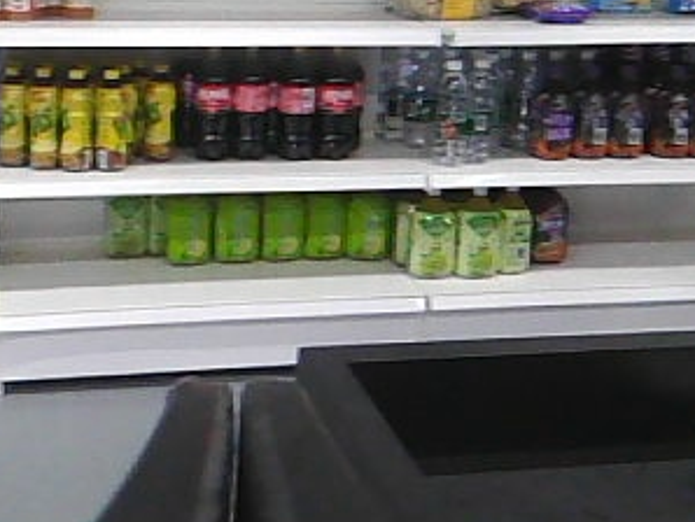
The spot at (x=87, y=43) appears at a camera distance of 2.14m.
The vector from the spot at (x=164, y=292) to the spot at (x=325, y=64) has a length of 0.59m.
From where the picture was taken, the spot at (x=318, y=199) is about 2.51m away.
